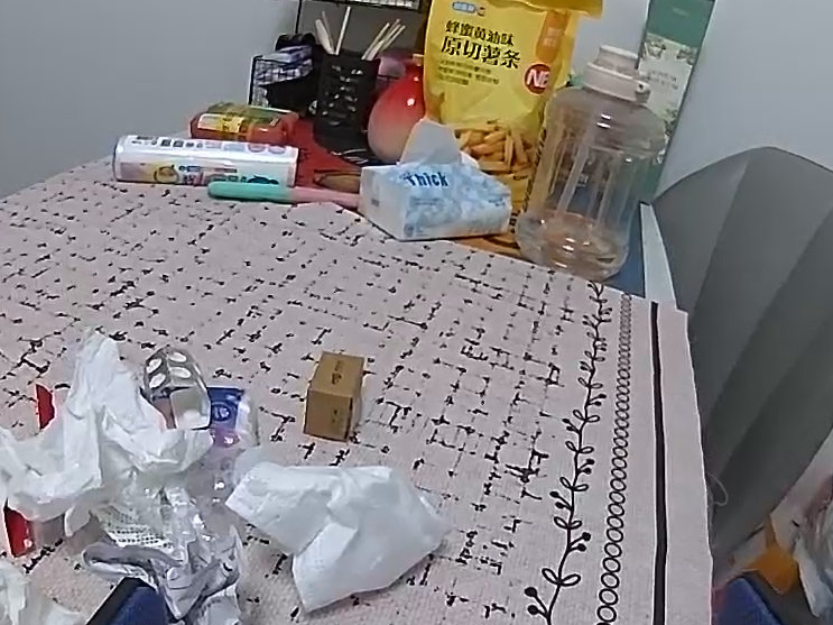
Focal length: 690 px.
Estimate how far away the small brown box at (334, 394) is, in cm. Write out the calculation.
Physical size: about 5.4 cm
Edges: (329, 440), (339, 351)
Size in the image = sqrt((339 - 329)^2 + (440 - 351)^2) = 90 px
Distance from the camera = focal length * physical size / size in the image = 690 * 5.4 / 90 = 41.4 cm
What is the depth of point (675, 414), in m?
0.50
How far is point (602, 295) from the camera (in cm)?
65.4
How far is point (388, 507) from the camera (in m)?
0.29
